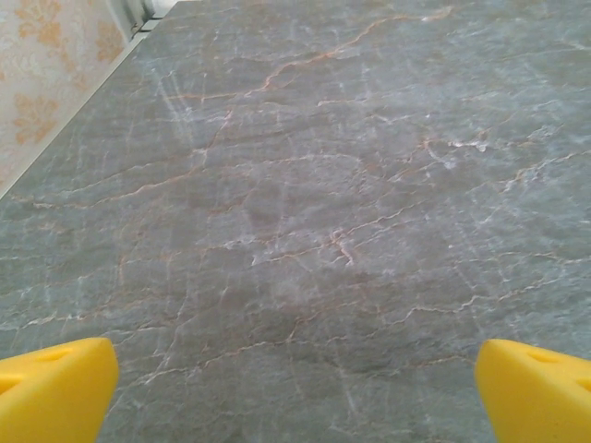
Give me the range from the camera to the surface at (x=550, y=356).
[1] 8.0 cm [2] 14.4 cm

[1]

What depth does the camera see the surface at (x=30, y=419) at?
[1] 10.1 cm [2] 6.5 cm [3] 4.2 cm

[2]

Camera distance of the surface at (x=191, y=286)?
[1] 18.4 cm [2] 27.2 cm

[1]

